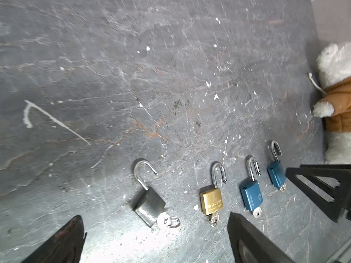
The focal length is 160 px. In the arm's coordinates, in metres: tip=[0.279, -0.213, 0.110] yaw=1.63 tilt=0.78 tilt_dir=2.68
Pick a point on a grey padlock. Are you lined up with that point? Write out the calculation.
Grey padlock: at (149, 205)
Going straight down, the gripper lands at: (118, 199)
Error right in the image ~ 0.033 m
Error up in the image ~ -0.008 m
Image right, in the arm's axes = (cos(yaw), sin(yaw)) = (cos(1.63), sin(1.63)) = (-0.059, 0.998)
Image up, in the arm's axes = (-sin(yaw), cos(yaw)) = (-0.998, -0.059)
Move = error right * image right + error up * image up = 0.033 * (-0.059, 0.998) + (-0.008) * (-0.998, -0.059) = (0.006, 0.033) m
Goal = tip + move = (0.279, -0.213) + (0.006, 0.033) = (0.285, -0.180) m
Length of the move = sqrt(0.006**2 + 0.033**2) = 0.034 m
Lined up (within 0.02 m)? 0.034 >= 0.02, so no
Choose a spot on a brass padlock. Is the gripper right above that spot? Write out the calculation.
Brass padlock: at (211, 200)
Going straight down, the gripper lands at: (118, 199)
Error right in the image ~ 0.131 m
Error up in the image ~ -0.012 m
Image right, in the arm's axes = (cos(yaw), sin(yaw)) = (cos(1.63), sin(1.63)) = (-0.059, 0.998)
Image up, in the arm's axes = (-sin(yaw), cos(yaw)) = (-0.998, -0.059)
Move = error right * image right + error up * image up = 0.131 * (-0.059, 0.998) + (-0.012) * (-0.998, -0.059) = (0.004, 0.131) m
Goal = tip + move = (0.279, -0.213) + (0.004, 0.131) = (0.283, -0.082) m
Length of the move = sqrt(0.004**2 + 0.131**2) = 0.131 m
Lined up (within 0.02 m)? 0.131 >= 0.02, so no
